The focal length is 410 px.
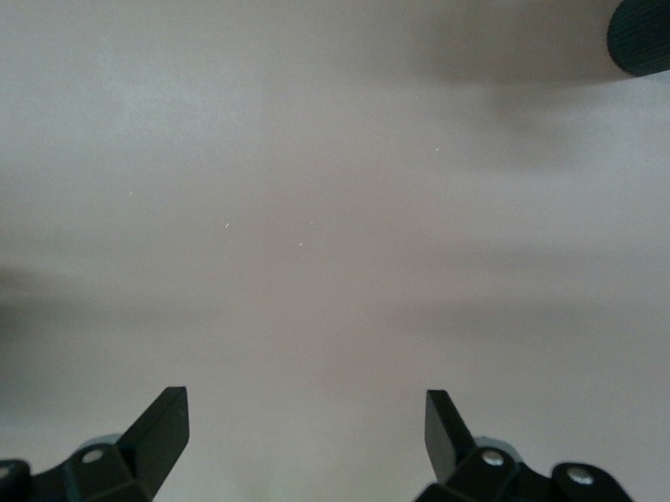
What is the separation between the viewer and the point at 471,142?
49.9cm

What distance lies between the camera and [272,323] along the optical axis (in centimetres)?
55.7

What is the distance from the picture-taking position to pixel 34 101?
1.629 ft

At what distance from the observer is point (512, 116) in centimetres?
49.1

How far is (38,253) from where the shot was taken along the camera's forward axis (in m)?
0.541

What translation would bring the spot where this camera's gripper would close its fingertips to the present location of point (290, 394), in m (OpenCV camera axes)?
(-0.057, 0.145, 0.418)

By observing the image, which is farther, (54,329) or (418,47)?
(54,329)

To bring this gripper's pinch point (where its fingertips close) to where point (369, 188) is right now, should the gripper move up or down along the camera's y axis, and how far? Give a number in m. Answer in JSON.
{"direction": "up", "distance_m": 0.141}

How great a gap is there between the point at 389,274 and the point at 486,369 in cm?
19.7

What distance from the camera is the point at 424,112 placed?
0.492 metres

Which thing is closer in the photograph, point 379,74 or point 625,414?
point 379,74

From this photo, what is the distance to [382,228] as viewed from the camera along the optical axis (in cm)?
52.5

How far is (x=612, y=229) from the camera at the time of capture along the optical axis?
20.44 inches

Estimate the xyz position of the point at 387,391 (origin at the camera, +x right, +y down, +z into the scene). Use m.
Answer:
(0.072, 0.199, 0.578)

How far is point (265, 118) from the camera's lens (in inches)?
19.54

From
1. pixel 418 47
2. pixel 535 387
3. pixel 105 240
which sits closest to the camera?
pixel 418 47

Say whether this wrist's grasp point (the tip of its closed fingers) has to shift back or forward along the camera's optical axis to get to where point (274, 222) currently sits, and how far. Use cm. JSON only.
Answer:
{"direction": "forward", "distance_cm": 36.1}

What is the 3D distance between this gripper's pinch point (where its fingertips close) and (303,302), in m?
0.387

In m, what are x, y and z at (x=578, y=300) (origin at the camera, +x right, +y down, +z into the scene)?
(0.324, 0.065, 0.541)

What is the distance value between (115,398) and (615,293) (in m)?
0.718

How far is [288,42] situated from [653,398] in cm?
69.1

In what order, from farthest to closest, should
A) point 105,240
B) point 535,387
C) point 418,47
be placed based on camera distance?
point 535,387 > point 105,240 > point 418,47

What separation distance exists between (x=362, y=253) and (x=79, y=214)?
1.234ft

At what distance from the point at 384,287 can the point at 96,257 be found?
389 mm

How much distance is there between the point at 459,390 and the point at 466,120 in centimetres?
36.8

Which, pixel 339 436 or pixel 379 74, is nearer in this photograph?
pixel 379 74

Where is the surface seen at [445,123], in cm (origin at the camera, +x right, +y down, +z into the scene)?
(13.2, -15.8, 49.4)
